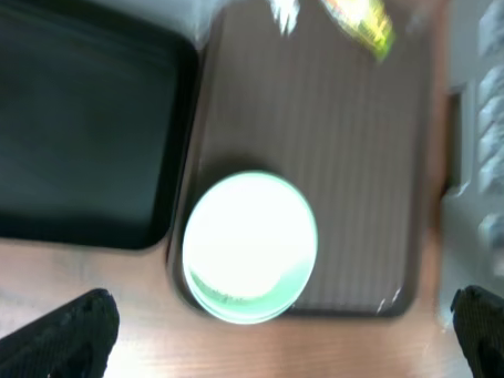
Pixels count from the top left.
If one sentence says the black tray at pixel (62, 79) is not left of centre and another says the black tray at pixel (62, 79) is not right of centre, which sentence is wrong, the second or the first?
The first.
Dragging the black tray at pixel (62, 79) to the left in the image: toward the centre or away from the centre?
Away from the centre.
